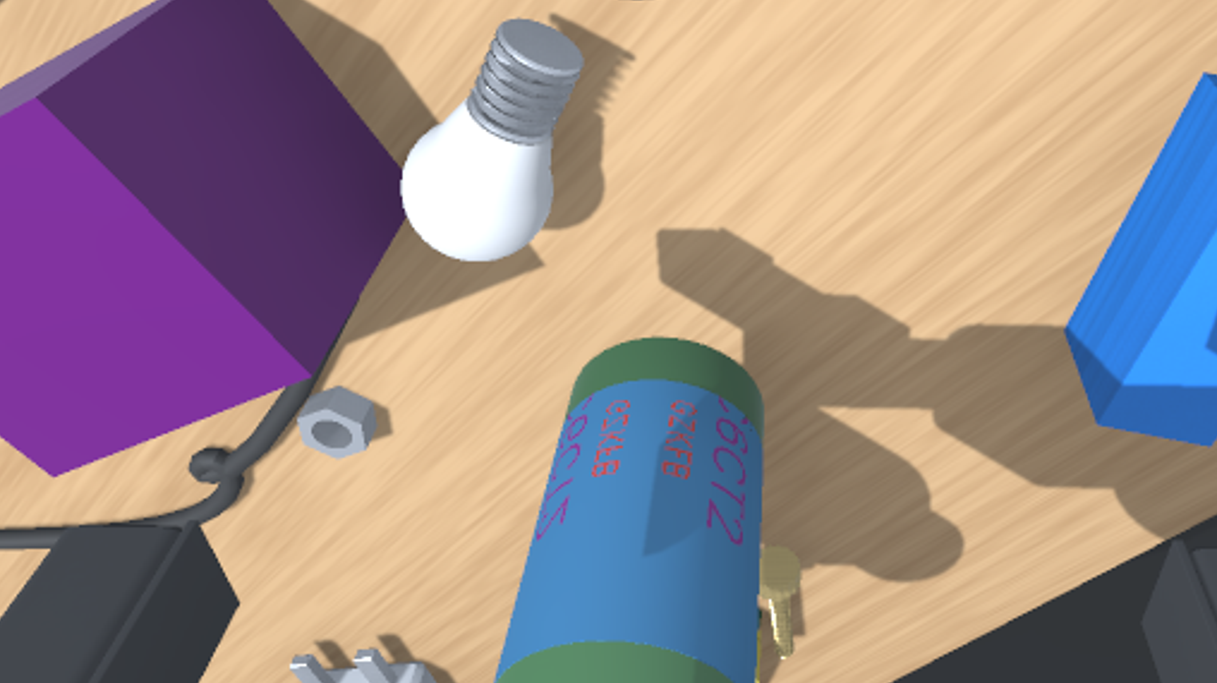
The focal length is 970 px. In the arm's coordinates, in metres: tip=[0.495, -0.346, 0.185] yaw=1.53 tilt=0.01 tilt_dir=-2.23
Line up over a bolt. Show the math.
Bolt: pixel (779, 588)
Spot straight below the gripper: (732, 114)
Gap right in the image ≈ 0.013 m
Gap up in the image ≈ -0.139 m
Image right, in the arm's axes = (cos(yaw), sin(yaw)) = (cos(1.53), sin(1.53)) = (0.041, 0.999)
Image up, in the arm's axes = (-sin(yaw), cos(yaw)) = (-0.999, 0.041)
Move = gap right × image right + gap up × image up = 0.013 × (0.041, 0.999) + (-0.139) × (-0.999, 0.041) = (0.139, 0.007) m
New position = tip + move = (0.495, -0.346) + (0.139, 0.007) = (0.634, -0.339) m
Length of the move = √(0.139² + 0.007²) = 0.139 m
Already lined up (within 0.02 m)? 0.139 ≥ 0.02, so no
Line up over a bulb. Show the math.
Bulb: pixel (494, 149)
Spot straight below the gripper: (732, 114)
Gap right in the image ≈ -0.042 m
Gap up in the image ≈ 0.004 m
Image right, in the arm's axes = (cos(yaw), sin(yaw)) = (cos(1.53), sin(1.53)) = (0.041, 0.999)
Image up, in the arm's axes = (-sin(yaw), cos(yaw)) = (-0.999, 0.041)
Move = gap right × image right + gap up × image up = -0.042 × (0.041, 0.999) + 0.004 × (-0.999, 0.041) = (-0.006, -0.042) m
New position = tip + move = (0.495, -0.346) + (-0.006, -0.042) = (0.489, -0.388) m
Length of the move = √((-0.006)² + (-0.042)²) = 0.042 m
Already lined up (within 0.02 m)? 0.042 ≥ 0.02, so no
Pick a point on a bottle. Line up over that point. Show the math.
Bottle: pixel (638, 597)
Spot straight below the gripper: (732, 114)
Gap right in the image ≈ -0.014 m
Gap up in the image ≈ -0.061 m
Image right, in the arm's axes = (cos(yaw), sin(yaw)) = (cos(1.53), sin(1.53)) = (0.041, 0.999)
Image up, in the arm's axes = (-sin(yaw), cos(yaw)) = (-0.999, 0.041)
Move = gap right × image right + gap up × image up = -0.014 × (0.041, 0.999) + (-0.061) × (-0.999, 0.041) = (0.060, -0.016) m
New position = tip + move = (0.495, -0.346) + (0.060, -0.016) = (0.555, -0.362) m
Length of the move = √(0.060² + (-0.016)²) = 0.062 m
Already lined up (within 0.02 m)? 0.062 ≥ 0.02, so no
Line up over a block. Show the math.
Block: pixel (171, 224)
Spot straight below the gripper: (732, 114)
Gap right in the image ≈ -0.083 m
Gap up in the image ≈ 0.010 m (measured in the arm's xy plane; from this camera angle, the point appears below the landing spot)
Image right, in the arm's axes = (cos(yaw), sin(yaw)) = (cos(1.53), sin(1.53)) = (0.041, 0.999)
Image up, in the arm's axes = (-sin(yaw), cos(yaw)) = (-0.999, 0.041)
Move = gap right × image right + gap up × image up = -0.083 × (0.041, 0.999) + 0.010 × (-0.999, 0.041) = (-0.013, -0.083) m
New position = tip + move = (0.495, -0.346) + (-0.013, -0.083) = (0.482, -0.429) m
Length of the move = √((-0.013)² + (-0.083)²) = 0.084 m
Already lined up (within 0.02 m)? 0.084 ≥ 0.02, so no
